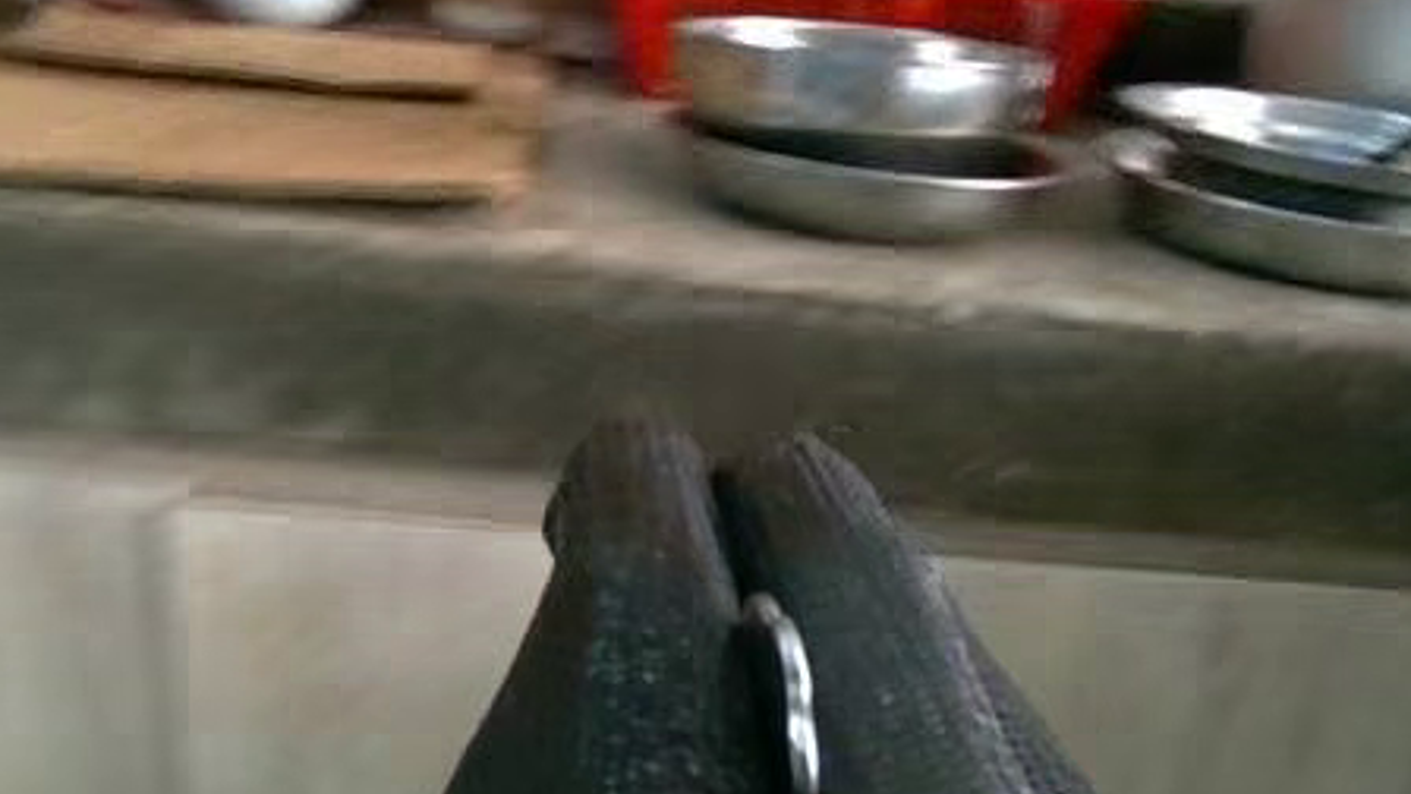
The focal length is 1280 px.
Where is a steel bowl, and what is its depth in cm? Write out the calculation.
Location: (757, 74)
Edges: (678, 75), (1050, 75)
Size in pixels = 1050 - 678 = 372 px
Actual size ≈ 13.5 cm
Depth = focal length · actual size / size in pixels = 1280 · 13.5 / 372 = 46.5 cm
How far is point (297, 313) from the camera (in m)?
0.392
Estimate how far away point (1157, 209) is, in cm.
46.4
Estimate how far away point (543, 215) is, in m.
0.425
